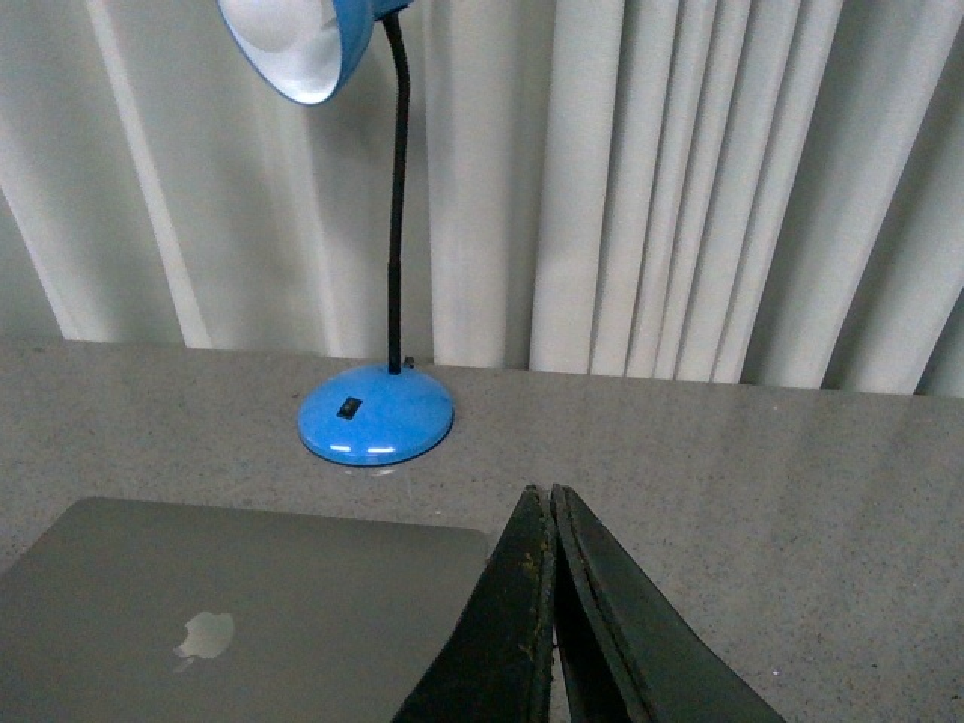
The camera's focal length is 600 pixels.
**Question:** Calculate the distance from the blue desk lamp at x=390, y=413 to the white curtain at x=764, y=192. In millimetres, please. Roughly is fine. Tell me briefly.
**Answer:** It comes to 366 mm.

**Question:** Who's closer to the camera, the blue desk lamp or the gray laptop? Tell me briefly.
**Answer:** The gray laptop is nearer.

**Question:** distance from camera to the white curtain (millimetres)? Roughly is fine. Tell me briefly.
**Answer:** It's 498 mm away.

